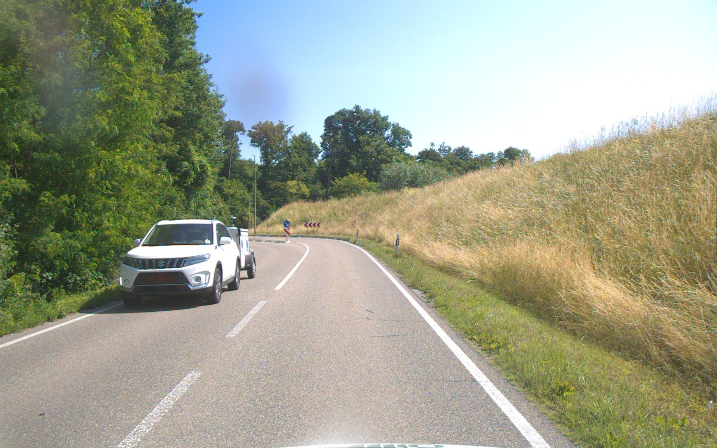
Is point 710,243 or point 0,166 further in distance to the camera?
point 0,166

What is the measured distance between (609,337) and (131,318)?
7.32 meters

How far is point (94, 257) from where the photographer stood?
60.1 feet

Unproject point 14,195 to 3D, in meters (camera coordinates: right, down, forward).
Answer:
(-8.46, -0.58, 14.60)

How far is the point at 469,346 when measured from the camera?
7340 millimetres

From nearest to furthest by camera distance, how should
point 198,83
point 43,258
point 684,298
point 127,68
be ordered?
point 684,298 → point 43,258 → point 127,68 → point 198,83

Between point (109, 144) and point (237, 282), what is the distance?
7735 mm

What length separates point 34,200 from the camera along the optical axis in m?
14.2

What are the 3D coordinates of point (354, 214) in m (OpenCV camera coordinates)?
(-1.04, -0.60, 65.28)

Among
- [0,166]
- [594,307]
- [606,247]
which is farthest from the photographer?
[0,166]

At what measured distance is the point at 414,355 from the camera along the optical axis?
6.90 m

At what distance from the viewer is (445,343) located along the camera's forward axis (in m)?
7.54

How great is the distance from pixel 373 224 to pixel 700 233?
4470 cm

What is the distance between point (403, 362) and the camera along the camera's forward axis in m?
6.56

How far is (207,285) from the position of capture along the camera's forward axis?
460 inches

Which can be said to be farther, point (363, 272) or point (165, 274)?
point (363, 272)

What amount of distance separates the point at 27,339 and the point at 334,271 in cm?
1146

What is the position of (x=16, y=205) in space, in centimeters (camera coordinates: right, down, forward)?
(-872, -36, 1510)

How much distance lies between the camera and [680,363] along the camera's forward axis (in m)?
6.65

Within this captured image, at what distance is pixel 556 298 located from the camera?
10448mm

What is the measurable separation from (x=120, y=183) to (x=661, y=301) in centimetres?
1795

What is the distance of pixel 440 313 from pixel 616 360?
12.0 ft

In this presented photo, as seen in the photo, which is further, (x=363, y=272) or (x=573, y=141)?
(x=573, y=141)
